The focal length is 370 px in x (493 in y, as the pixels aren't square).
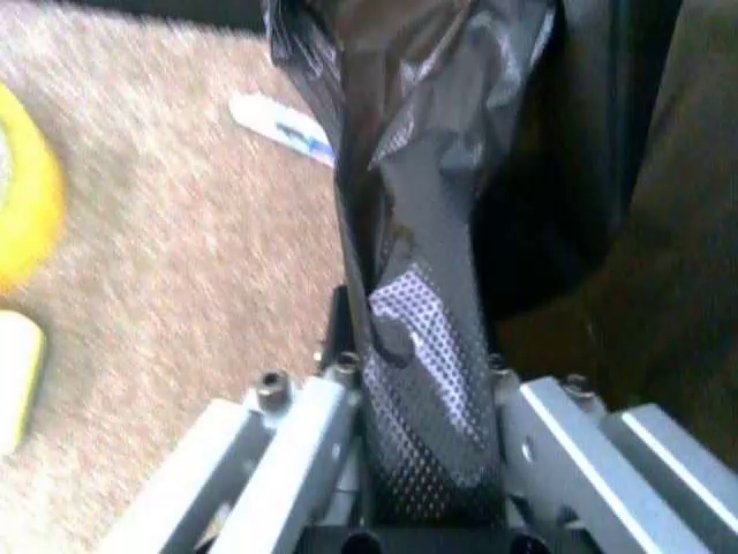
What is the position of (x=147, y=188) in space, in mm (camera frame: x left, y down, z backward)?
(185, -58, -313)

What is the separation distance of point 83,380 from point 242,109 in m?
0.211

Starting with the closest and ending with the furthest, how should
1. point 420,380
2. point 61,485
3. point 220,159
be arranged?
point 420,380
point 61,485
point 220,159

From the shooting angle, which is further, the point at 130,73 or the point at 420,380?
the point at 130,73

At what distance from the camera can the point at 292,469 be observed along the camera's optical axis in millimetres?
68

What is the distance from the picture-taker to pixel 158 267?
30.6 centimetres

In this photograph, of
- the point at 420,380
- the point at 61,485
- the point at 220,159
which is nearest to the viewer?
the point at 420,380

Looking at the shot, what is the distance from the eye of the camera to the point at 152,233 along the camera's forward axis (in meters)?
0.309

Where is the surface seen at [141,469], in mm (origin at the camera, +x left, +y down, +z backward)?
(171, 107, -282)

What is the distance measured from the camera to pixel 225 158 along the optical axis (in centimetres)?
33.5

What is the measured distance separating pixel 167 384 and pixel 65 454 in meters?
0.074

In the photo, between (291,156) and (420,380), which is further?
(291,156)

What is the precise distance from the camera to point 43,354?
10.82 inches

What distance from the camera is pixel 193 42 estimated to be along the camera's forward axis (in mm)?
342

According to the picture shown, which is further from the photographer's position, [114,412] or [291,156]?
[291,156]

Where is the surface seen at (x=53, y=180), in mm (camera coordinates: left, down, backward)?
(237, -57, -281)

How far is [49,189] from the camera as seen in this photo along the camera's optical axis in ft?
0.904

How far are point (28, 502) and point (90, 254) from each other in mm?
137

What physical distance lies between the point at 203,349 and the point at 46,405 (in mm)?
109

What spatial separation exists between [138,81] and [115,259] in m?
0.120

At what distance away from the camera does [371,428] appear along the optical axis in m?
0.093

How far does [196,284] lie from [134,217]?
0.212ft

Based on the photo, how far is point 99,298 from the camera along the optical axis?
29.1cm
